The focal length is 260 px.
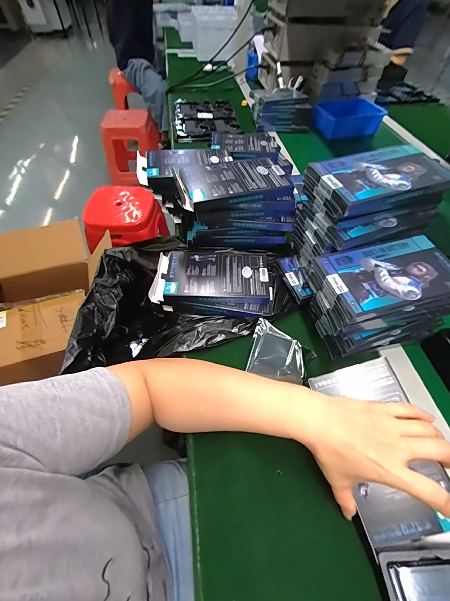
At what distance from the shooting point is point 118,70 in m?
1.635

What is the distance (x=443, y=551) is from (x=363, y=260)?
30.3 cm

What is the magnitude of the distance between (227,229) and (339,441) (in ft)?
1.125

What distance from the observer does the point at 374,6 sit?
31.91 inches

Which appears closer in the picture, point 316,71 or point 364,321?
point 364,321

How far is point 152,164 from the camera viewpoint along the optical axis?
1.611ft

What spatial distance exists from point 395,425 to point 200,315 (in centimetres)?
29.3

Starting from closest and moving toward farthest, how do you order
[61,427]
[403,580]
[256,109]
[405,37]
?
1. [61,427]
2. [403,580]
3. [256,109]
4. [405,37]

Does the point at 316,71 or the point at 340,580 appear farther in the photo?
the point at 316,71

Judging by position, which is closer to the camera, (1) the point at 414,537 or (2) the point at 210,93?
(1) the point at 414,537

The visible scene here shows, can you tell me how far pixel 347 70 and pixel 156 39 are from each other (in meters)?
1.471

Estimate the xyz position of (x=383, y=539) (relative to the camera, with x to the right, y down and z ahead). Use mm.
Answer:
(156, 234, 258)

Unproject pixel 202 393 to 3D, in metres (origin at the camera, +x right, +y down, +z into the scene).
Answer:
(-0.026, 0.105, 0.299)

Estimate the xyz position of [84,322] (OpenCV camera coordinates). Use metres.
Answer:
(-0.404, 0.062, 0.757)

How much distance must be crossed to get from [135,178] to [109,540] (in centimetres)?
194.7

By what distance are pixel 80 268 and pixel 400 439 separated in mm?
1098

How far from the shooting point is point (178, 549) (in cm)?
44.0

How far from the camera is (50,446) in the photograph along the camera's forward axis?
0.665 ft

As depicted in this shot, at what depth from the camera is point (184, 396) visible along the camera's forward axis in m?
0.304

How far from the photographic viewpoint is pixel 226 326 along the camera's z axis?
0.421 meters

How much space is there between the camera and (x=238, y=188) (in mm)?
403

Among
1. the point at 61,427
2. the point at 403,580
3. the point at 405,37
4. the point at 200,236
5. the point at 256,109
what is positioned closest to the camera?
the point at 61,427

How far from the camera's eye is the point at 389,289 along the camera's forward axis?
314 mm
